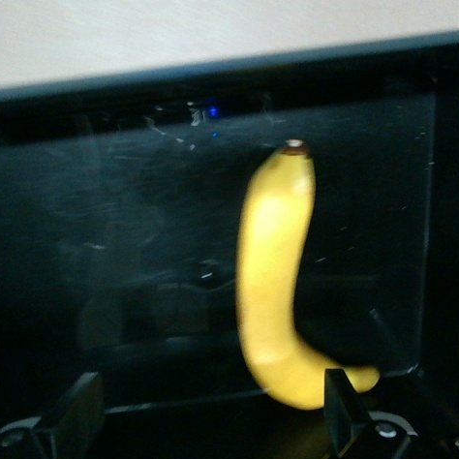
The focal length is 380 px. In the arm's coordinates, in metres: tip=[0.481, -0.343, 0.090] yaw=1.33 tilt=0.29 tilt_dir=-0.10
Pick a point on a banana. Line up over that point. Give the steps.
Banana: at (275, 272)
Spot straight below the gripper: (217, 274)
Offset right in the picture ~ 0.035 m
Offset up in the picture ~ 0.018 m
Picture right, in the arm's axes = (cos(yaw), sin(yaw)) = (cos(1.33), sin(1.33)) = (0.238, 0.971)
Picture up, in the arm's axes = (-sin(yaw), cos(yaw)) = (-0.971, 0.238)
Move = offset right * picture right + offset up * picture up = 0.035 * (0.238, 0.971) + 0.018 * (-0.971, 0.238) = (-0.009, 0.038) m
New position = tip + move = (0.481, -0.343) + (-0.009, 0.038) = (0.472, -0.305) m
Length of the move = sqrt((-0.009)**2 + 0.038**2) = 0.039 m
Lined up already (within 0.02 m)? 0.039 >= 0.02, so no
